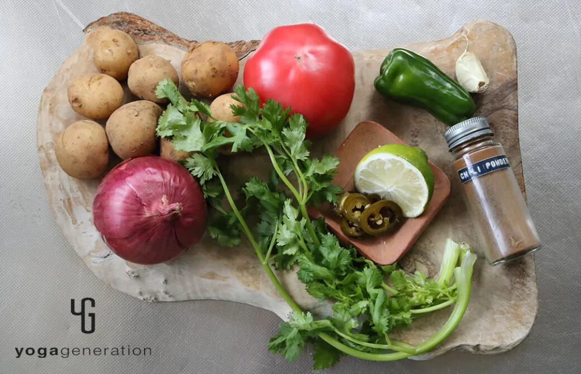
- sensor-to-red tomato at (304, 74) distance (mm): 408
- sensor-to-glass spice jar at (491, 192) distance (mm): 416
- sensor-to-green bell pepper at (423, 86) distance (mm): 436
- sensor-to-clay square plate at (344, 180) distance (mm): 445
